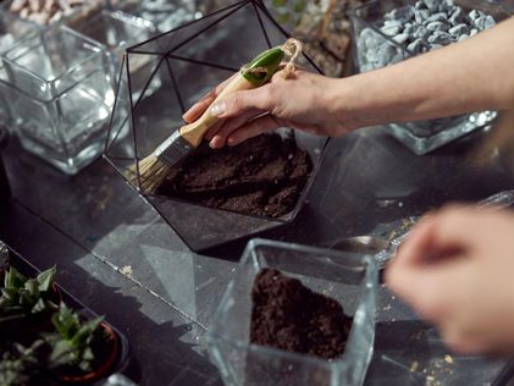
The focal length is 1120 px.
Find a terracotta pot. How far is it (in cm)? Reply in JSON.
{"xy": [101, 364], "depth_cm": 87.9}
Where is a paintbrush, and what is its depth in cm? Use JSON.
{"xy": [203, 123], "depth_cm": 97.3}
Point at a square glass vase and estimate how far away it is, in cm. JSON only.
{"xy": [59, 95], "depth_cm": 106.4}
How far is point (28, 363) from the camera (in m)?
0.85
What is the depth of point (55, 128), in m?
1.08
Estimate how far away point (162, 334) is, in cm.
94.8
